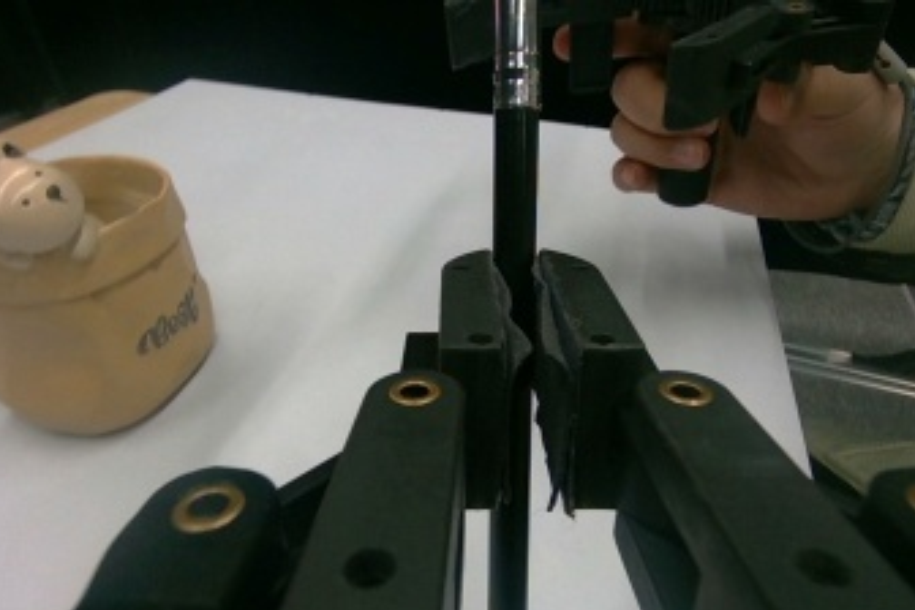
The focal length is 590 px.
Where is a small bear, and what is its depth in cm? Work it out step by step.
Location: (25, 219)
Edge pixels: (8, 266), (54, 167)
Size in pixels = √((54 − 8)² + (266 − 167)²) = 109 px
True size ≈ 3.3 cm
Distance from the camera = focal length × true size / size in pixels = 590 × 3.3 / 109 = 17.9 cm
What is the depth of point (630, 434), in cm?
7.6
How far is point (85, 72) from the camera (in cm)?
110.6
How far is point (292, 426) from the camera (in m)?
0.23
